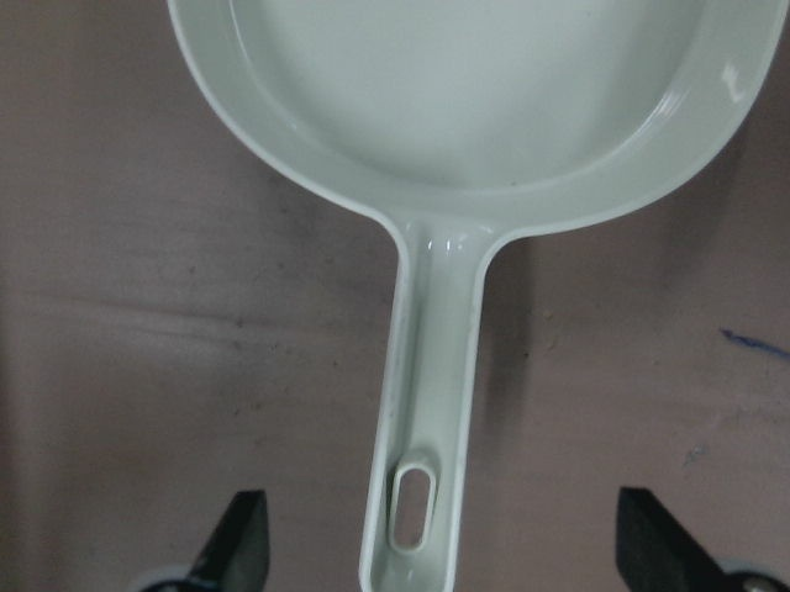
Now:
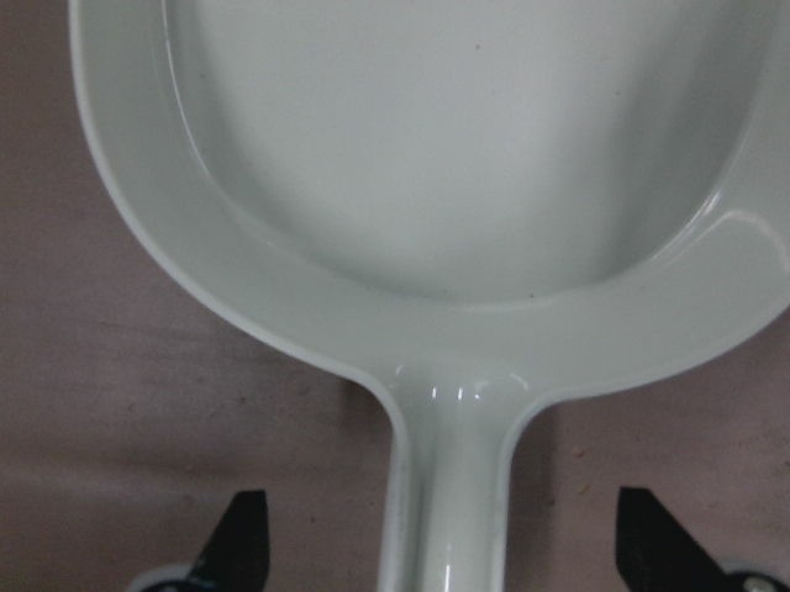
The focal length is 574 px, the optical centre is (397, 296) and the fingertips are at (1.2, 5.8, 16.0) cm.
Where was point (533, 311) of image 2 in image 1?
[513, 194]
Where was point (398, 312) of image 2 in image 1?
[406, 194]
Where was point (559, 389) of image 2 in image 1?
[521, 233]
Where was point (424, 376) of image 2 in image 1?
[423, 229]
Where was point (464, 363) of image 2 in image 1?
[454, 221]
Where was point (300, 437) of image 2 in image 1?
[326, 297]
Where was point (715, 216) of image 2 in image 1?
[668, 112]
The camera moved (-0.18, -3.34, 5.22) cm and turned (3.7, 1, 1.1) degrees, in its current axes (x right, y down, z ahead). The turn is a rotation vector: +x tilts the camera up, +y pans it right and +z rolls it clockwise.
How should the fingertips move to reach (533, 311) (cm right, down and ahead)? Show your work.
Match in image 1: (513, 194)
Lens distortion: small
With the camera's turn undone = (513, 194) rotated by (-3.7, -1, -1.1) degrees = (500, 230)
Parallax in y = 230 - 311 = -81 px
Pixels from centre = 230 - 296 = -66 px
Depth = (focal length × move down - pixels from centre × move ahead) / parallax = (574 × (-3.34) - (-66) × 5.22) / (-81) = (-1917.16 - (-344.52)) / (-81) = -1572.64 / (-81) = 19.4 cm
Right of the camera = (x - centre x) × depth / focal length = (533 - 397) × 19.4 / 574 = 4.6 cm
Down from the camera = (y - centre y) × depth / focal length = (311 - 296) × 19.4 / 574 = 0.5 cm
From the fingertips = (right, down, depth) - fingertips = (4.6, 0.5, 19.4) - (1.2, 5.8, 16.0) = (3.4, -5.3, 3.4) cm
Between the fingers? no
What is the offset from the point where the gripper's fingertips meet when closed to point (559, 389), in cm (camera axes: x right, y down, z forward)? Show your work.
Match in image 1: (521, 233)
Lens distortion: small
With the camera's turn undone = (521, 233) rotated by (-3.7, -1, -1.1) degrees = (509, 268)
Parallax in y = 268 - 389 = -121 px
Pixels from centre = 268 - 296 = -28 px
Depth = (focal length × move down - pixels from centre × move ahead) / parallax = (574 × (-3.34) - (-28) × 5.22) / (-121) = (-1917.16 - (-146.16)) / (-121) = -1771 / (-121) = 14.6 cm
Right of the camera = (x - centre x) × depth / focal length = (559 - 397) × 14.6 / 574 = 4.1 cm
Down from the camera = (y - centre y) × depth / focal length = (389 - 296) × 14.6 / 574 = 2.4 cm
From the fingertips = (right, down, depth) - fingertips = (4.1, 2.4, 14.6) - (1.2, 5.8, 16.0) = (2.9, -3.4, -1.4) cm
Between the fingers? no
